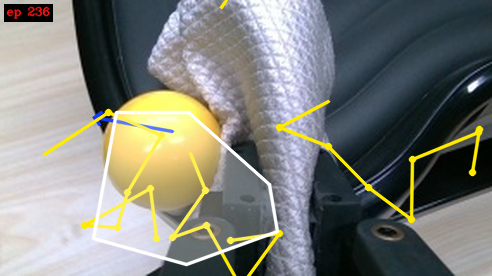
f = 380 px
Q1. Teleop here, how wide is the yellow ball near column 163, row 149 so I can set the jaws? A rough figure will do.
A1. 3 centimetres.

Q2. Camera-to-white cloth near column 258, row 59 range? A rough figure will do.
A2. 9 centimetres.

